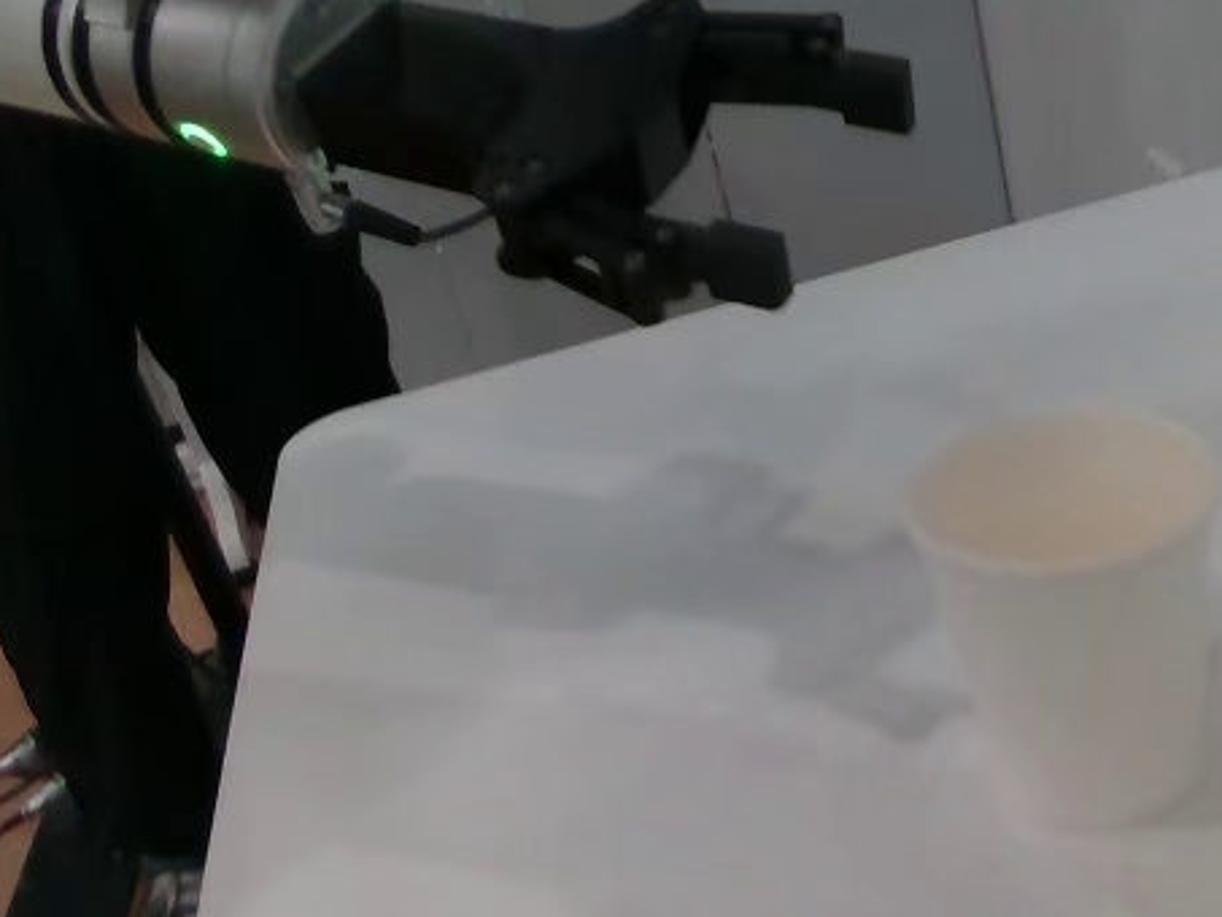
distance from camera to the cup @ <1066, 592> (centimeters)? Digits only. 36.0
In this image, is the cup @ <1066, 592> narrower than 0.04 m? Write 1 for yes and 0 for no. 0
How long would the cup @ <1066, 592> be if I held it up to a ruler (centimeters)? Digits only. 10.2
